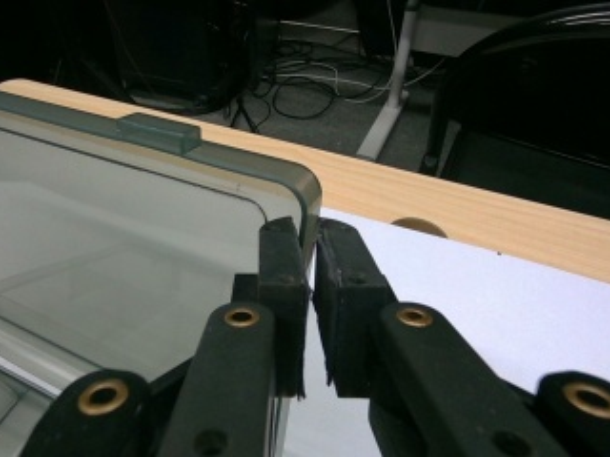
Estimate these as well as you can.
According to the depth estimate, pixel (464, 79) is 43.7 cm from the camera.
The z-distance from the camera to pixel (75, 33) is 122.0 cm.
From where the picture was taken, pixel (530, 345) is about 25.0 cm away.
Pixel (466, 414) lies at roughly 5.1 cm from the camera.
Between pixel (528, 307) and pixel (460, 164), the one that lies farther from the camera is pixel (460, 164).
